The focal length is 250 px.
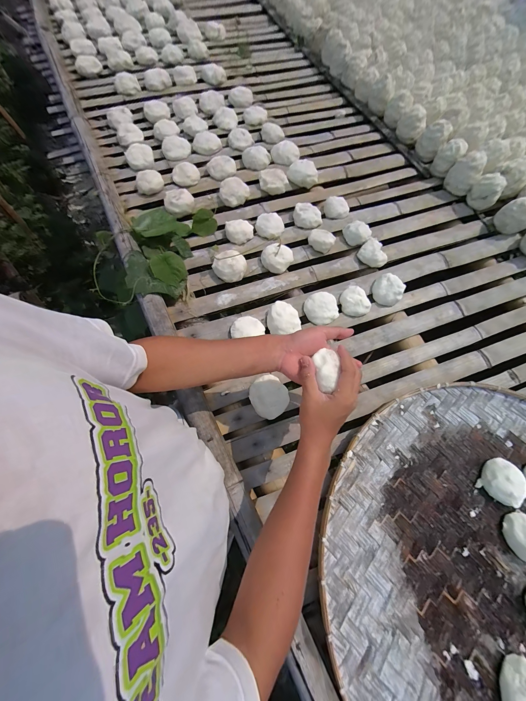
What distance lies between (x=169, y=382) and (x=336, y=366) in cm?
25.5

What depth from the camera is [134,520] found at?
0.194m

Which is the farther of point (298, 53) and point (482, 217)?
point (298, 53)

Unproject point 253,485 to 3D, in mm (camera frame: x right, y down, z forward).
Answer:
(-18, 271, 505)

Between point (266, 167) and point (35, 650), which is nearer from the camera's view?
point (35, 650)

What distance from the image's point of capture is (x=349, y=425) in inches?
22.01

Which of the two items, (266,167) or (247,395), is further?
(266,167)

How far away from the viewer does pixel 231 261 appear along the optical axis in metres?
0.624

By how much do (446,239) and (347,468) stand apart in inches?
28.81

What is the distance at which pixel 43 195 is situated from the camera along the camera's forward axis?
159.1 cm

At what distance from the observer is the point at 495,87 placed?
0.888 metres

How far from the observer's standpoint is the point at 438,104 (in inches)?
33.19

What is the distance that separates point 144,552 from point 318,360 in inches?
11.83

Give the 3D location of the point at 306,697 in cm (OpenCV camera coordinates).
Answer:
(6.1, 49.0, 35.6)

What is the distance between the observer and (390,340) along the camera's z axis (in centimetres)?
63.1

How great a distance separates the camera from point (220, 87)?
3.145ft

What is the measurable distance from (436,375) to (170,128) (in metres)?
1.103

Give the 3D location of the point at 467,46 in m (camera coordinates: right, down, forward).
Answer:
(0.773, -1.150, 0.955)

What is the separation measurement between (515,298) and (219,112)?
1.088 metres

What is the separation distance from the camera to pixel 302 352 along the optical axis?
1.316 ft

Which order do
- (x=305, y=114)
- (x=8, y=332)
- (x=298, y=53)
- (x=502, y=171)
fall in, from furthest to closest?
1. (x=298, y=53)
2. (x=305, y=114)
3. (x=502, y=171)
4. (x=8, y=332)

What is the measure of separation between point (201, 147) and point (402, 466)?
3.424 ft

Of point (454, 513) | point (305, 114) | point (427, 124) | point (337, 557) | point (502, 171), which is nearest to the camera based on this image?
point (337, 557)
